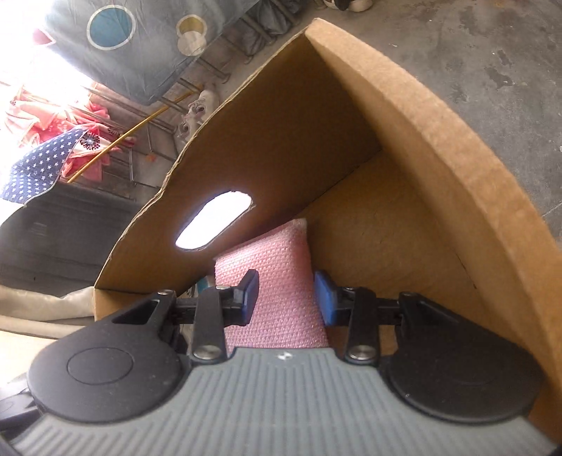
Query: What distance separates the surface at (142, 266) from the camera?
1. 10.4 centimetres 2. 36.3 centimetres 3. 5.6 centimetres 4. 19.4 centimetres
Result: 4. 19.4 centimetres
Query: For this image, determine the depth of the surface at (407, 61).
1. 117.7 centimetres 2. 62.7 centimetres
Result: 2. 62.7 centimetres
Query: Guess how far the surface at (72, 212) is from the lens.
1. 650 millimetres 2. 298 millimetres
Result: 1. 650 millimetres
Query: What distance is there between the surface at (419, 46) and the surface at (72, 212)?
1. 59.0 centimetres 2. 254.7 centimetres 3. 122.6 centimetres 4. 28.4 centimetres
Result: 3. 122.6 centimetres
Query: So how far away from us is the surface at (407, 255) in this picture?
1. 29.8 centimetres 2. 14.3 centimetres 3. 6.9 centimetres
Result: 2. 14.3 centimetres
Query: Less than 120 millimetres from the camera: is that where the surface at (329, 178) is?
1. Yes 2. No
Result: 2. No
